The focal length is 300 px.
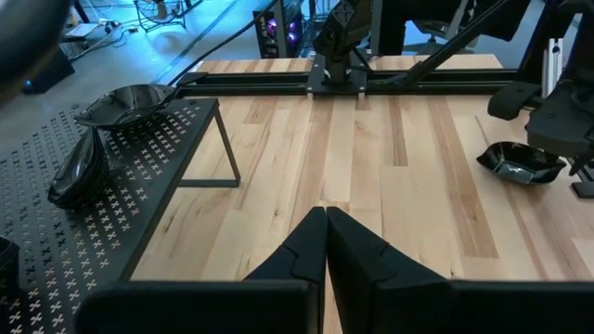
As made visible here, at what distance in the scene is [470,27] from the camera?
52.4 cm

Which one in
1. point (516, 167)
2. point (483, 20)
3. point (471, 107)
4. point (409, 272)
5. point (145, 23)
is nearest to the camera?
point (409, 272)

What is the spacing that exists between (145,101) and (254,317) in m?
0.369

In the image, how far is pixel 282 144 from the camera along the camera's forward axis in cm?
54.4

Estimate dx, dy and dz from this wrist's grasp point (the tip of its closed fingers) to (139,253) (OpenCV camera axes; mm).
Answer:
(-133, 45, 120)

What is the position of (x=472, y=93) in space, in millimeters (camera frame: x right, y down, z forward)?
(348, -154, 597)

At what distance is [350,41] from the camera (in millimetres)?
552

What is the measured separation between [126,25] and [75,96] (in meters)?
1.607

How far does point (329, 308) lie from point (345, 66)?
462mm

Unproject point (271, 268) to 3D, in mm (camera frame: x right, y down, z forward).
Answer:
(-6, 21, 63)

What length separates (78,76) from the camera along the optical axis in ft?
9.862

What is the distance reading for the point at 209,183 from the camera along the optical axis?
0.488 meters

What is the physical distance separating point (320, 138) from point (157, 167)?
0.313m

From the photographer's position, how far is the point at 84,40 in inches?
138.54

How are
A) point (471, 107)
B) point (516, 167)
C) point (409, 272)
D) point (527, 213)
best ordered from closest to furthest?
1. point (409, 272)
2. point (527, 213)
3. point (516, 167)
4. point (471, 107)

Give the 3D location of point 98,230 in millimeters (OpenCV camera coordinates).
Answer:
(-162, 49, 242)

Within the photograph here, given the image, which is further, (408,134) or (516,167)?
(408,134)

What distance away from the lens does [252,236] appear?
16.02 inches

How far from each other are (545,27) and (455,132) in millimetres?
228

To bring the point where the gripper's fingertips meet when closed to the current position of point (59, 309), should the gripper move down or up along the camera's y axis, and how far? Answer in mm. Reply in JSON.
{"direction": "down", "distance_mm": 73}

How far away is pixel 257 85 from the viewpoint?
690 millimetres

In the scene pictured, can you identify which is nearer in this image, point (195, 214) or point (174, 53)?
point (195, 214)

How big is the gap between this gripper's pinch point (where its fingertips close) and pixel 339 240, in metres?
0.026

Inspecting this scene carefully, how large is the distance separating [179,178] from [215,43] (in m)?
3.410

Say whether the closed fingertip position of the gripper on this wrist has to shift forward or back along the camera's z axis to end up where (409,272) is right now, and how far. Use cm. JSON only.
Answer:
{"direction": "back", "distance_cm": 4.8}

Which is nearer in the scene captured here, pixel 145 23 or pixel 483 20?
pixel 483 20

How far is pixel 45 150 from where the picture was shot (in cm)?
33.4
